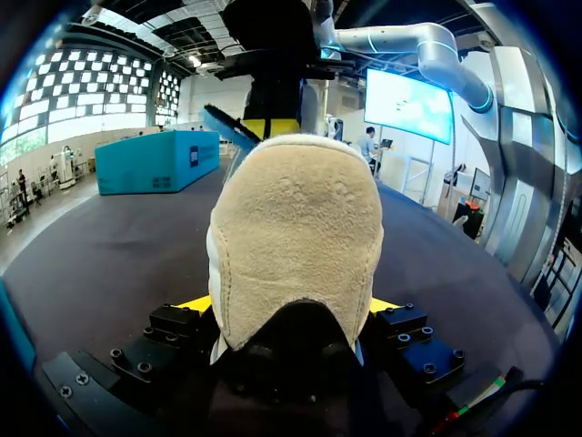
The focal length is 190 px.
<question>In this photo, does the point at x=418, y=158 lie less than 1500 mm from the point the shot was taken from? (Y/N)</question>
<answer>N</answer>
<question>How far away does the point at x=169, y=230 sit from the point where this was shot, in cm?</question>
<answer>22.5</answer>
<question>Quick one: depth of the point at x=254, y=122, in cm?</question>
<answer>14.0</answer>
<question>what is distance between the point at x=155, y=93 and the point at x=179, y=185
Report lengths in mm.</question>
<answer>7114</answer>
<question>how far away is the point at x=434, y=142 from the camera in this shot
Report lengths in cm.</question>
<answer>156.3</answer>
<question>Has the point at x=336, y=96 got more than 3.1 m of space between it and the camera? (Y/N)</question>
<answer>Y</answer>
